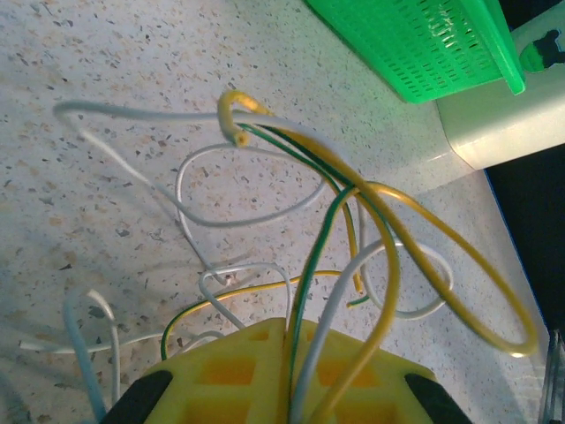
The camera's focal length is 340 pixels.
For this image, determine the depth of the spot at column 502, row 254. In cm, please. Its depth is about 45.9 centimetres.
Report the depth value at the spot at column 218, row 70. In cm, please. Maybe 17.3 centimetres.
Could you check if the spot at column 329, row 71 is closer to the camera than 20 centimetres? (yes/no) no
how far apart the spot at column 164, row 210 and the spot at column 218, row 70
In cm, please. Close to 8.4 centimetres.
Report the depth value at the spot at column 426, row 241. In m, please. Maybe 0.292 metres.
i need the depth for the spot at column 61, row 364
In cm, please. It's 9.2 centimetres away.
